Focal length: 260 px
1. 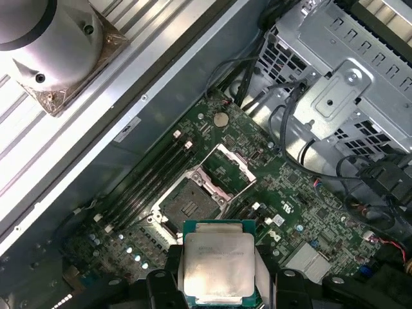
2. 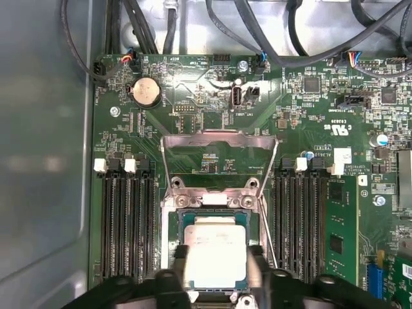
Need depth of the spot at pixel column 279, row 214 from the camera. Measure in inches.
roughly 7.2 inches
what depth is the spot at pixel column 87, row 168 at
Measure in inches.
roughly 7.1 inches
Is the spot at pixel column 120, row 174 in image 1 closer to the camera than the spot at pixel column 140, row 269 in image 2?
no
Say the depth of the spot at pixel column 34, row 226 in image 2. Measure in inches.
roughly 5.1 inches
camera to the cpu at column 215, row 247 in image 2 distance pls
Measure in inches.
roughly 6.8 inches
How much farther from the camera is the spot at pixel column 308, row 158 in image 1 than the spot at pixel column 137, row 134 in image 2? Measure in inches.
6.5 inches
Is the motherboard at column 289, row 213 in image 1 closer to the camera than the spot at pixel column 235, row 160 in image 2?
no
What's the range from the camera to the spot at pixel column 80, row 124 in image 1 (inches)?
roughly 14.7 inches
